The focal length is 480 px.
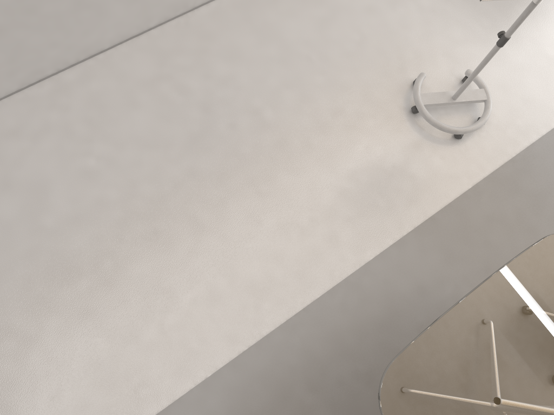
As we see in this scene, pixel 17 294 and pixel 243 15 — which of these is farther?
pixel 243 15

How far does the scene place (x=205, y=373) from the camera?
2.57m

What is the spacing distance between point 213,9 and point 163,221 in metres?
1.58

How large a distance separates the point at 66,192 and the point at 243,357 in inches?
55.4

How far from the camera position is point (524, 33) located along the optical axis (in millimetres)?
3607

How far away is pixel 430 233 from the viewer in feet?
9.78

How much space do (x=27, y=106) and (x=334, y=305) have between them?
2229mm

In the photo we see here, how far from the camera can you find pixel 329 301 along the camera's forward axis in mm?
2769

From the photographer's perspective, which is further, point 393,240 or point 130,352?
point 393,240

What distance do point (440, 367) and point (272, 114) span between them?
1.85m

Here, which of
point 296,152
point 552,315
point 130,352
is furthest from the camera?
point 296,152

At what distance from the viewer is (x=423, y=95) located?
3.19 meters

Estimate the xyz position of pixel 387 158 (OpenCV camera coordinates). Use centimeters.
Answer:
(72, -32, 313)

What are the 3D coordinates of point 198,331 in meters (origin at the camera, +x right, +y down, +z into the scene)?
(-0.43, 0.68, 2.64)

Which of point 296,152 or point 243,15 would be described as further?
point 243,15

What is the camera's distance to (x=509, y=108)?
336cm

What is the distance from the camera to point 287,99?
125 inches

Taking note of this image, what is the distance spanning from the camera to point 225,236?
2.83m

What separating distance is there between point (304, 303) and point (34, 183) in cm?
173

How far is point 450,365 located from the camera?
2.01 m

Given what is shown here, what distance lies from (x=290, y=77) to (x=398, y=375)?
207 cm

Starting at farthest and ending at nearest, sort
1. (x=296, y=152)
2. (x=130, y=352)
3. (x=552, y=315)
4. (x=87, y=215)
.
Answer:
(x=296, y=152) > (x=87, y=215) > (x=130, y=352) > (x=552, y=315)

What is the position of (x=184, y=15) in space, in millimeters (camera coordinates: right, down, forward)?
(-638, -1330, 3318)
